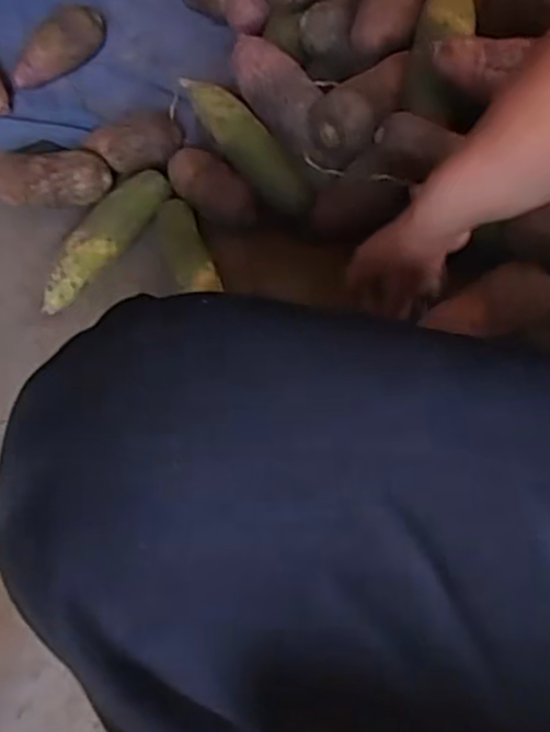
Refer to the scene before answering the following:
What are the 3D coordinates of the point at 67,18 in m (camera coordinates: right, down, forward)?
(-0.279, -0.468, 0.986)

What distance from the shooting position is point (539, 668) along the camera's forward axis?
251mm

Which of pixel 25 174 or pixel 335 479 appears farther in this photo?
pixel 25 174

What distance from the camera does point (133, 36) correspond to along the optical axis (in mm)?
1098

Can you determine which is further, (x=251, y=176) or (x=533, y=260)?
(x=251, y=176)

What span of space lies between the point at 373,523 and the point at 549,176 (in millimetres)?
282

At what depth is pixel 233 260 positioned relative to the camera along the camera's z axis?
33.70 inches

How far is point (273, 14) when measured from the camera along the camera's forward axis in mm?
969

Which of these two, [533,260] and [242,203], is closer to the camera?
[533,260]

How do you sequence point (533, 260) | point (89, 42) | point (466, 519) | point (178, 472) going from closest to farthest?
point (178, 472) → point (466, 519) → point (533, 260) → point (89, 42)

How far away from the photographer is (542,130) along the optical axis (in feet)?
1.260

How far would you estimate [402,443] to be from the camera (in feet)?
0.733

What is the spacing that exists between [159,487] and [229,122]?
0.683m

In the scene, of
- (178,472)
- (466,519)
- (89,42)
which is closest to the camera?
(178,472)

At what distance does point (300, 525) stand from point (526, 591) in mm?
84

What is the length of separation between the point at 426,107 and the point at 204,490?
0.680 meters

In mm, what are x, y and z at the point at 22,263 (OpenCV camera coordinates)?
(-291, -119, 869)

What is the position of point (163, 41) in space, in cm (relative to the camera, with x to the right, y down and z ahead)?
(-16.7, -49.0, 110.0)

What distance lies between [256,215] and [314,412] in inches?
25.04

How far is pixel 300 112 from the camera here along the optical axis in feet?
2.673

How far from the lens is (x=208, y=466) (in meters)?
0.209

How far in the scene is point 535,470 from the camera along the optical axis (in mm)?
240

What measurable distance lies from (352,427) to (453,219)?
29.8 centimetres
